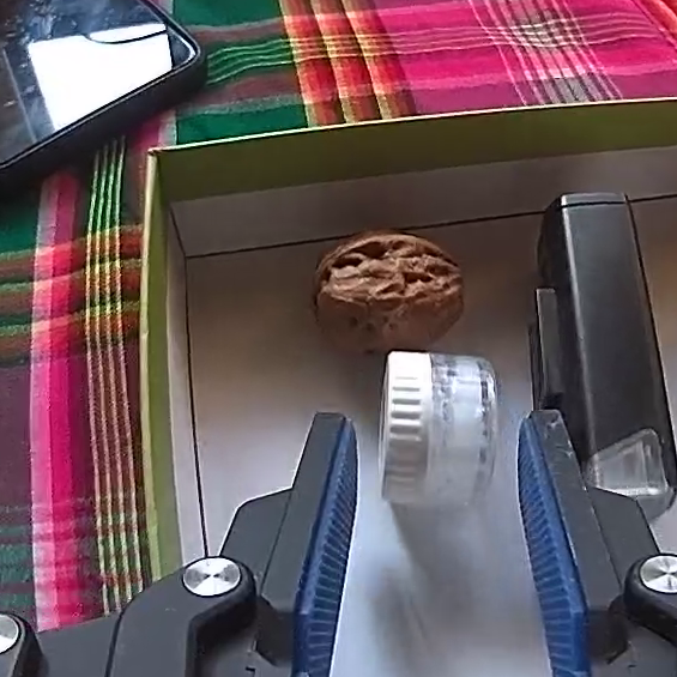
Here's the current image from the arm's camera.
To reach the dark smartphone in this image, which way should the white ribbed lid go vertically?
Up
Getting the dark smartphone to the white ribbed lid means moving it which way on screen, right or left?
Right
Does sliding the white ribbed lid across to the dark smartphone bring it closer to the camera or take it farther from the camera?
Farther
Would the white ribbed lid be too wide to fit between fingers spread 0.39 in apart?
Yes
